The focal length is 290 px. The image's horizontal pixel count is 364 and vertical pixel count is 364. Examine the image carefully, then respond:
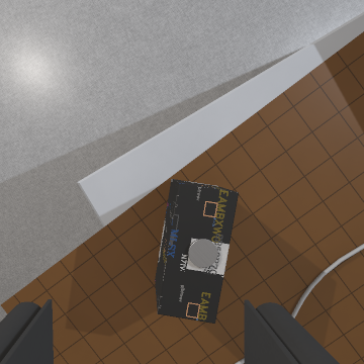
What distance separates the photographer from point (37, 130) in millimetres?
823

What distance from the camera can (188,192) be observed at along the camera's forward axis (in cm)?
19.6

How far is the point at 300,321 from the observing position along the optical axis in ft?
0.910

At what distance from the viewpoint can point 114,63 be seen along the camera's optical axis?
84.1 cm

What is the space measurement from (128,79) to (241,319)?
2.448 ft

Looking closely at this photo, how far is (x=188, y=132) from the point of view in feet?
0.836

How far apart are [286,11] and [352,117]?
0.772 metres

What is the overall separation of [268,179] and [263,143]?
3.1 cm

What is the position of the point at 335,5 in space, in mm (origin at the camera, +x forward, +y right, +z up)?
(910, 422, 498)

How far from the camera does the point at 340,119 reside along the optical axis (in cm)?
27.0

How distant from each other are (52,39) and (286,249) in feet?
2.818

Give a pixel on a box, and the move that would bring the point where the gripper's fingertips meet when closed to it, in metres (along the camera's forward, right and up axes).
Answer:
(189,225), offset (0.106, 0.015, 0.019)

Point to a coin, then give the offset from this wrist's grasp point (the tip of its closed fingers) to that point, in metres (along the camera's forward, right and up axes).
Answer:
(202, 253), offset (0.106, 0.024, 0.001)

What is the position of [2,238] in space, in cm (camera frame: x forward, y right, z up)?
(82.9, -55.0, -17.2)

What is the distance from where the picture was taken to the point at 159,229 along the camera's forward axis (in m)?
0.257

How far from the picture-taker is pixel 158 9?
2.780 ft
